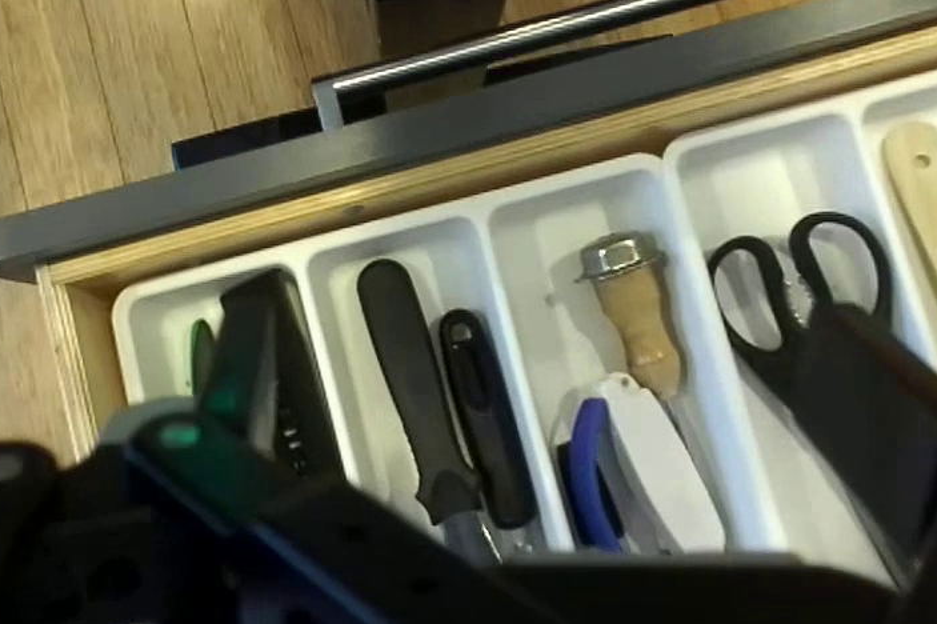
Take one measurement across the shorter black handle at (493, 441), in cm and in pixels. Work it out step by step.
Physical size ~ 11.2 cm
Edges: (455, 309), (518, 527)
Apparent size = sqrt((518 - 455)**2 + (527 - 309)**2) = 227 px
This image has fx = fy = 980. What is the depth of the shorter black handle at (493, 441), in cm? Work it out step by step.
Depth = focal length * physical size / apparent size = 980 * 11.2 / 227 = 48.4 cm
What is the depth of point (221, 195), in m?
0.42
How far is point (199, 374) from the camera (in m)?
0.51
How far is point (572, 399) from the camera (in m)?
0.51
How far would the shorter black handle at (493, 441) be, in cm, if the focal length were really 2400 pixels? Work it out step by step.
Depth = focal length * physical size / apparent size = 2400 * 11.2 / 227 = 118.4 cm
